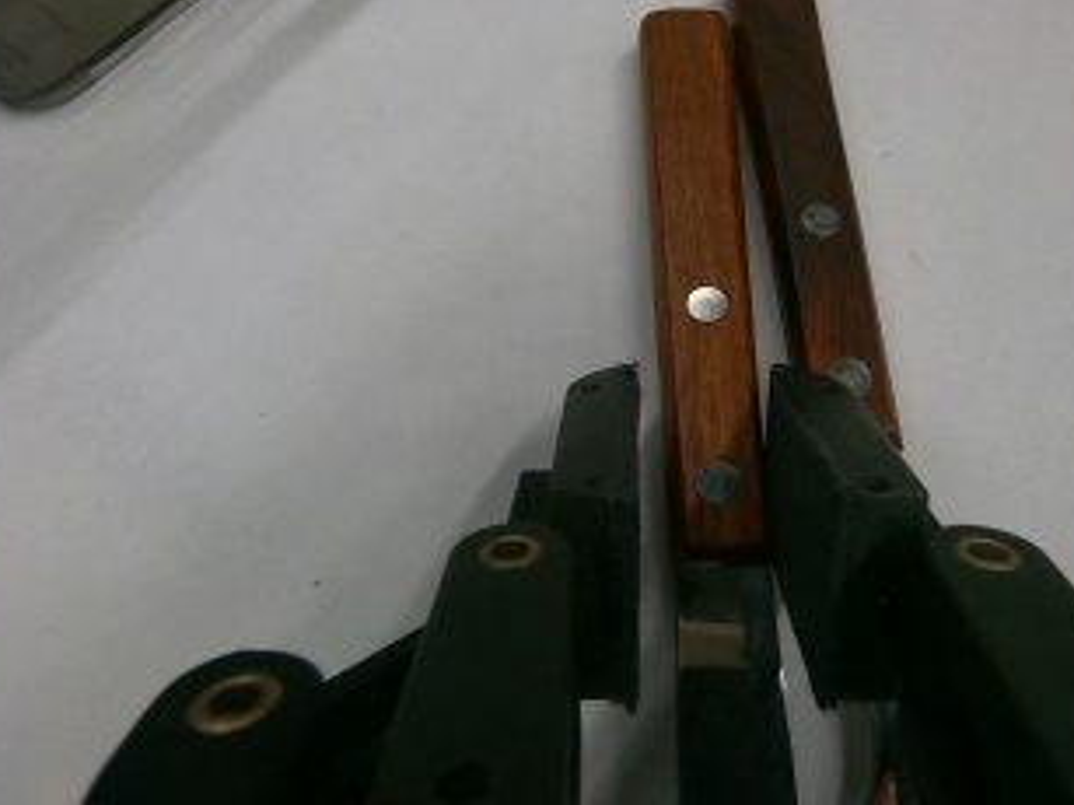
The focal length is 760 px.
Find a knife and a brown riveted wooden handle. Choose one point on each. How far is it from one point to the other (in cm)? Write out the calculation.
Knife: pixel (736, 771), depth ≈ 7.7 cm
Brown riveted wooden handle: pixel (704, 348), depth ≈ 9.6 cm
Gap across the image ≈ 4.4 cm
Depth gap = 9.6 - 7.7 = 1.9 cm
Distance = √(gap across the image² + depth gap²) = √(4.4² + 1.9²) = 4.8 cm
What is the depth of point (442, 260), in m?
0.128
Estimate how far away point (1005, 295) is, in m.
0.123
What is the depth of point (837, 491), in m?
0.070
